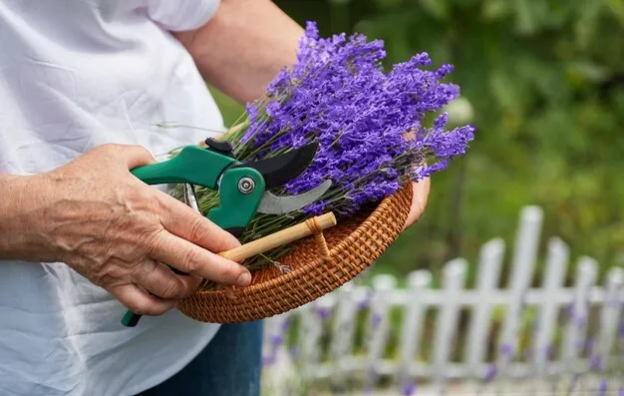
Q: Where along the depth axis is the lavender bouquet, counting from the camera? Answer in mm.
A: 1130 mm.
Q: I need to know if the spot at (356,201) is closer than 480 mm to the camera. (yes/no)
A: No.
Q: Need depth of the pruning shears from the camera. Answer in mm.
A: 1072 mm.
Q: How far does the camera sit from the wicker basket at (308,267)? Answer in mm.
A: 1067 mm.
